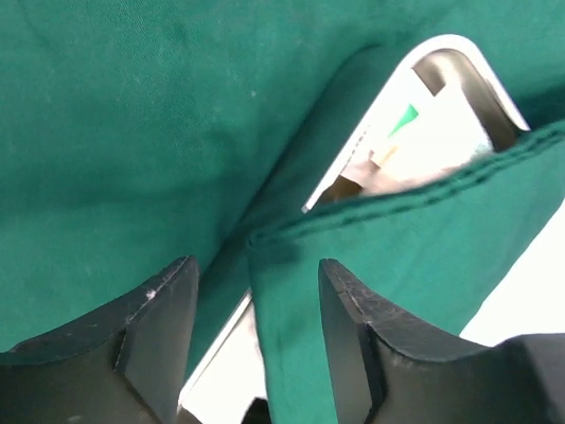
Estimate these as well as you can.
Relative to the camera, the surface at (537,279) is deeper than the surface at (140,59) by 23.8 cm.
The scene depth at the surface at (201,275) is 20.7 cm.
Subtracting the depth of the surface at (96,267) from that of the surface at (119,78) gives -2.7 cm.
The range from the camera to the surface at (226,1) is 15.8 cm.
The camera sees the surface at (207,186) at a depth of 18.8 cm.
